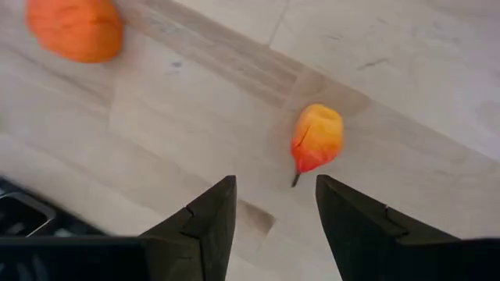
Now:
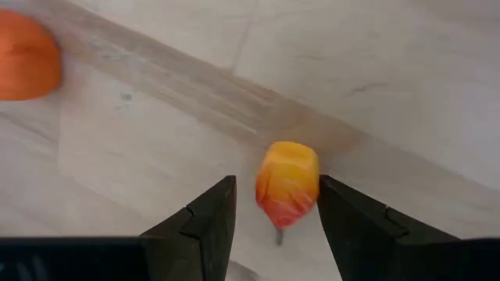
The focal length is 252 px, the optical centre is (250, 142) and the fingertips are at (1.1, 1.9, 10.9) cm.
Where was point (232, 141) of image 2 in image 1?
[265, 104]
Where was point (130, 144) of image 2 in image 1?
[176, 104]
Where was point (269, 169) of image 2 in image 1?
[306, 124]
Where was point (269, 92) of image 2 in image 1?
[297, 64]
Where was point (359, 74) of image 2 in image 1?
[371, 53]
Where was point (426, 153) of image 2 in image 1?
[418, 117]
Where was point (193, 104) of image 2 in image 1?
[233, 72]
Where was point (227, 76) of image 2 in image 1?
[264, 50]
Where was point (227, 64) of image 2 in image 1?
[265, 40]
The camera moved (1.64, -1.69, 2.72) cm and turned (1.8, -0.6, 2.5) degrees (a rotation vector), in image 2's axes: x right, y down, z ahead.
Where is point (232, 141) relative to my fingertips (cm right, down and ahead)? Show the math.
Match in image 1: (265, 104)
Lens distortion: small
Without the rotation = (265, 104) rotated by (-1.8, 0.6, -2.5) degrees = (266, 111)
Shift in x = 266 - 232 = 34 px
Pixels from centre = 266 - 250 = 16 px
Depth = (focal length * move right - pixels from centre * move ahead) / shift = (252 * 1.64 - 16 * 2.72) / 34 = (413.28 - 43.52) / 34 = 369.76 / 34 = 10.9 cm
Right of the camera = (x - centre x) * depth / focal length = (232 - 250) * 10.9 / 252 = -0.8 cm
Down from the camera = (y - centre y) * depth / focal length = (141 - 142) * 10.9 / 252 = 0.0 cm
From the fingertips = (right, down, depth) - fingertips = (-0.8, 0.0, 10.9) - (1.1, 1.9, 10.9) = (-1.9, -1.9, 0.0) cm
Between the fingers? maybe
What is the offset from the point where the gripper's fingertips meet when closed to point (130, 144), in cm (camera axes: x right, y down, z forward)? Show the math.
Match in image 1: (176, 104)
Lens distortion: small
Without the rotation = (176, 104) rotated by (-1.8, 0.6, -2.5) degrees = (178, 115)
Shift in x = 178 - 130 = 48 px
Pixels from centre = 178 - 250 = -72 px
Depth = (focal length * move right - pixels from centre * move ahead) / shift = (252 * 1.64 - (-72) * 2.72) / 48 = (413.28 - (-195.84)) / 48 = 609.12 / 48 = 12.7 cm
Right of the camera = (x - centre x) * depth / focal length = (130 - 250) * 12.7 / 252 = -6.0 cm
Down from the camera = (y - centre y) * depth / focal length = (144 - 142) * 12.7 / 252 = 0.1 cm
From the fingertips = (right, down, depth) - fingertips = (-6.0, 0.1, 12.7) - (1.1, 1.9, 10.9) = (-7.1, -1.8, 1.8) cm
Between the fingers? no
